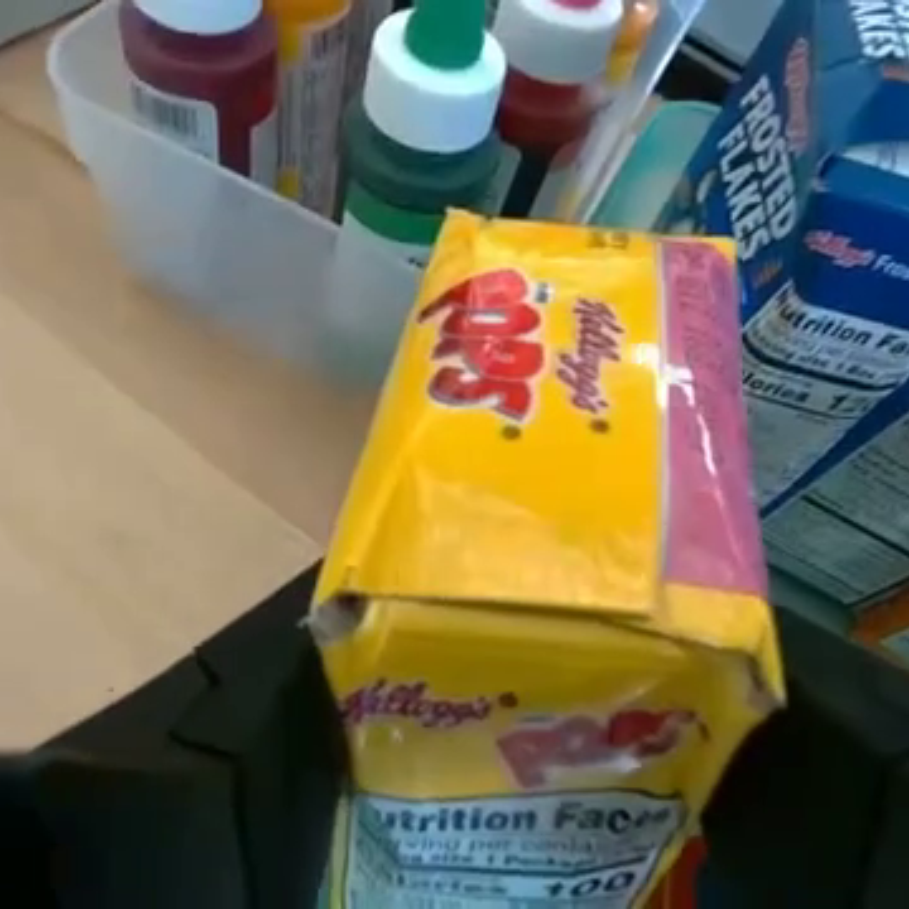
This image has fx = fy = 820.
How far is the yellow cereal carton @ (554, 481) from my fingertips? 3.7 cm.
